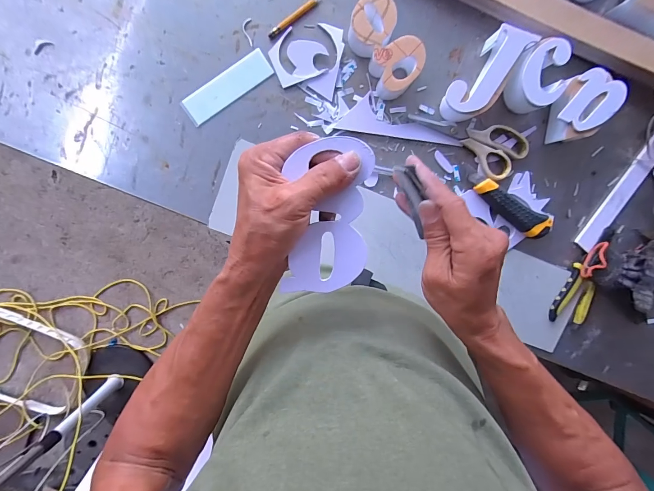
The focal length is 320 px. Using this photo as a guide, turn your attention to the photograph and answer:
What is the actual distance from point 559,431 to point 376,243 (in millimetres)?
308

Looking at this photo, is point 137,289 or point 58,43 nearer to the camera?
point 58,43

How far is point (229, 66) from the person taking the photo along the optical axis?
45.4 cm

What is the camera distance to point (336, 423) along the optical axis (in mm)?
250

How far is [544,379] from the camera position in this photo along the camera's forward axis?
28.9 cm

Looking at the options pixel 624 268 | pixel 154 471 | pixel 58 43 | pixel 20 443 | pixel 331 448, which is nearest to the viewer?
pixel 331 448

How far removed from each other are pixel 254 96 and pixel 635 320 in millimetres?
734

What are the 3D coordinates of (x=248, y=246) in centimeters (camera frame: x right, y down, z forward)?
(-5.9, 0.1, 23.9)

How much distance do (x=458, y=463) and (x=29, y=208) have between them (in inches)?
61.31

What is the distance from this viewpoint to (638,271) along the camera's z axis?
50.3 centimetres

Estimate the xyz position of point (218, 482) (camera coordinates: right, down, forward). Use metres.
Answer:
(-0.075, 0.164, 0.222)

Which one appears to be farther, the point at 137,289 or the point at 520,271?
the point at 137,289

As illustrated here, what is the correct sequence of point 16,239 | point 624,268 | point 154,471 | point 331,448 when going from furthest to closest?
1. point 16,239
2. point 624,268
3. point 154,471
4. point 331,448

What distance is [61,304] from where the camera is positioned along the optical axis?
1216mm

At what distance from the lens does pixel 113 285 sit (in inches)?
48.46

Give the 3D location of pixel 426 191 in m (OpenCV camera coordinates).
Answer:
(0.082, -0.044, 0.264)

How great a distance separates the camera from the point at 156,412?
0.267 meters

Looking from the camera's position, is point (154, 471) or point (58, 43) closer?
point (154, 471)

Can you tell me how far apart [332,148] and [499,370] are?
0.802ft

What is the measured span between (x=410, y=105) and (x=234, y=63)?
262 millimetres

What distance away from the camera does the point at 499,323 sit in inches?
11.36

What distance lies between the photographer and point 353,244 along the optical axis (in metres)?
0.267

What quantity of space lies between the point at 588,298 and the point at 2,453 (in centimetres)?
166.9
